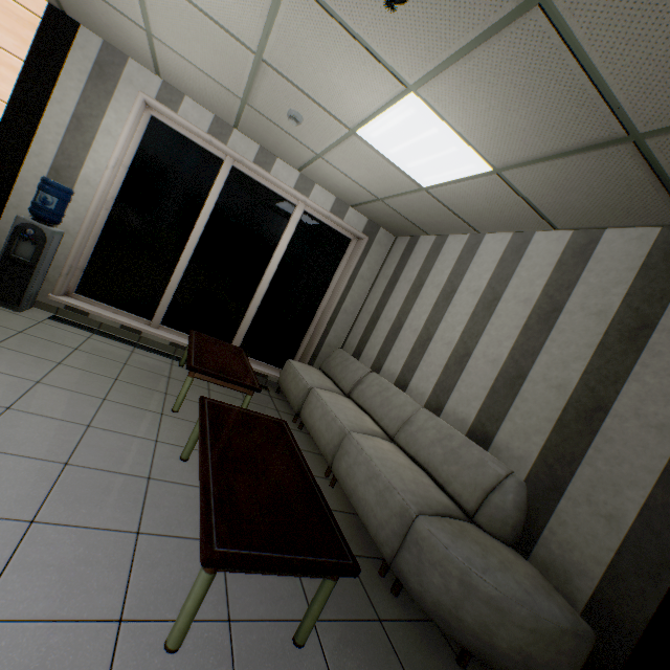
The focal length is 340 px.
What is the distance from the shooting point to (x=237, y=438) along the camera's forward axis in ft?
7.76

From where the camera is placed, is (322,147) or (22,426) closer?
(22,426)

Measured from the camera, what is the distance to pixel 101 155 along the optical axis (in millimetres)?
4176

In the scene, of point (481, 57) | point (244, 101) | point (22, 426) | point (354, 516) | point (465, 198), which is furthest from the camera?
point (244, 101)

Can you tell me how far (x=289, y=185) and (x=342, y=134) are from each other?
6.06 feet

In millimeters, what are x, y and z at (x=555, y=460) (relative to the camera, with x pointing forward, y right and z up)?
(2549, 1677, -952)

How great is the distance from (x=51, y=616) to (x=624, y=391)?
135 inches

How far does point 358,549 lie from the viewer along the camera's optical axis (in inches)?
106

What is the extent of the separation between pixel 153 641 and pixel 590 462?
2.78m

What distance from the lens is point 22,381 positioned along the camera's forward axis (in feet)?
8.98

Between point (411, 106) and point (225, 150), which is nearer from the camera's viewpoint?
point (411, 106)

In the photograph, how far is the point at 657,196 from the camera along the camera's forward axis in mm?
2264

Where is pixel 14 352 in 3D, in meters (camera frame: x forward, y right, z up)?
(3.09, -2.96, -0.16)

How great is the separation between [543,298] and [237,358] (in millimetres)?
3511

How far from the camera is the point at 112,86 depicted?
13.3 feet

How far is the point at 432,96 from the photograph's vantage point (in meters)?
2.36

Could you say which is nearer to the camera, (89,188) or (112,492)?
(112,492)

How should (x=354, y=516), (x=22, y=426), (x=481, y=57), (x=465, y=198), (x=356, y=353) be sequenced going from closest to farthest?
(x=481, y=57) → (x=22, y=426) → (x=354, y=516) → (x=465, y=198) → (x=356, y=353)

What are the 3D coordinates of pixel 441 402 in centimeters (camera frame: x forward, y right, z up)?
(368, 117, -74)

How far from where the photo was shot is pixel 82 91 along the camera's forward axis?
13.0 feet

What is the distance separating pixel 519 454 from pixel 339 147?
11.6 ft

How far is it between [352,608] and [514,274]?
10.7ft

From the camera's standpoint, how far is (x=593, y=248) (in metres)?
2.92
